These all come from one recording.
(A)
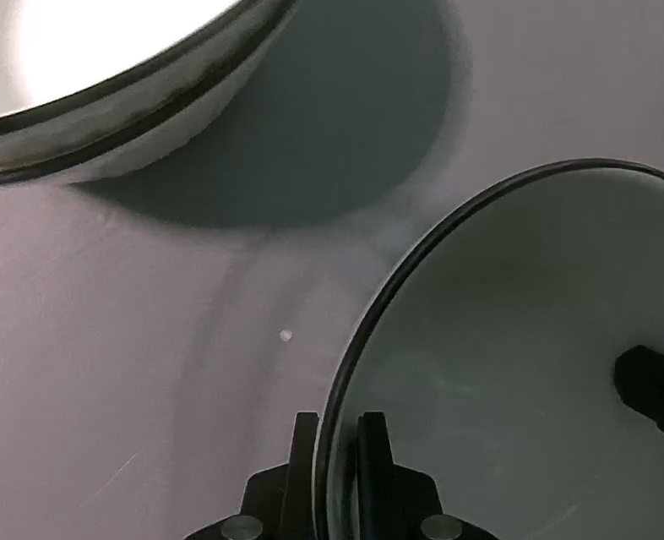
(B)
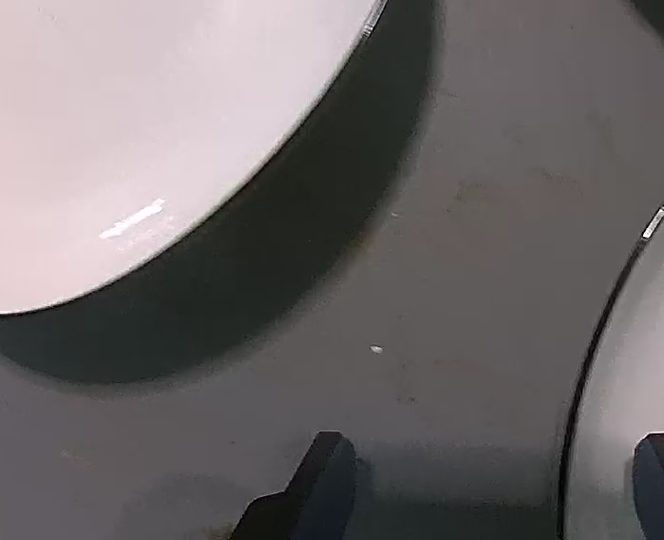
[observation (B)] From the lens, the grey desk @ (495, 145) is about 134 millimetres away.
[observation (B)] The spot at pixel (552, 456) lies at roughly 133 millimetres from the camera.
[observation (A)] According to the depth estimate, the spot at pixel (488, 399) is 123 millimetres from the camera.
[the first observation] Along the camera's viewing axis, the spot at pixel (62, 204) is 114 millimetres out.
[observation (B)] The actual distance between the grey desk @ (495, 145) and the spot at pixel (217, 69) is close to 69 millimetres.
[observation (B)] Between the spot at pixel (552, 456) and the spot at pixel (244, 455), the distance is 78 millimetres.
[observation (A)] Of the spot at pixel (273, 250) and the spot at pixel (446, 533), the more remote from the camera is the spot at pixel (273, 250).
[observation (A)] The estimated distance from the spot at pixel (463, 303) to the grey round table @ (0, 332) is 114 millimetres.
